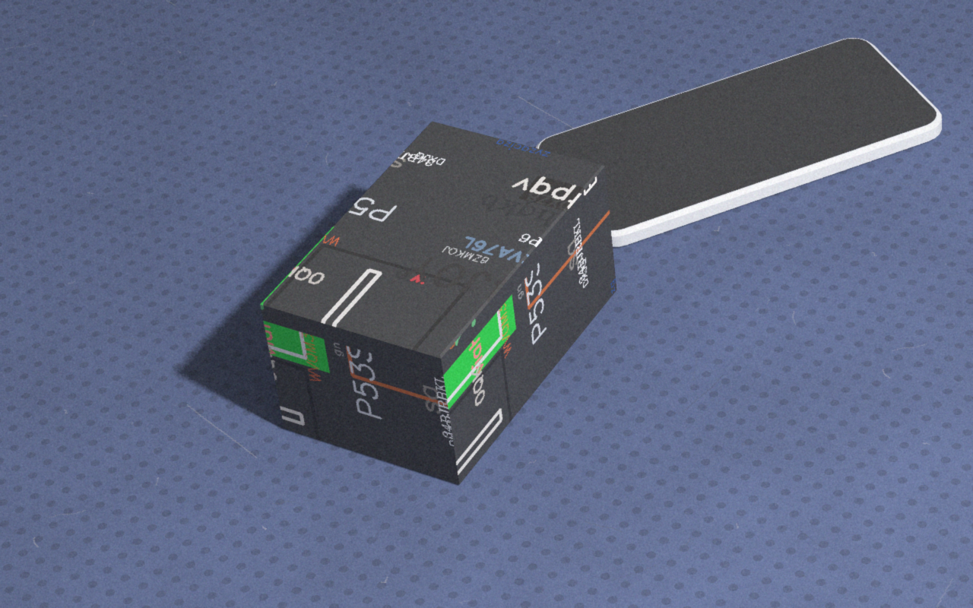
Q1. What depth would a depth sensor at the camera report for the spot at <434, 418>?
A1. 40.5 in

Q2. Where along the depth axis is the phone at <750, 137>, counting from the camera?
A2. 46.3 in

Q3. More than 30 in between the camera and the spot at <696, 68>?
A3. yes

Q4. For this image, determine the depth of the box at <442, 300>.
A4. 40.6 in

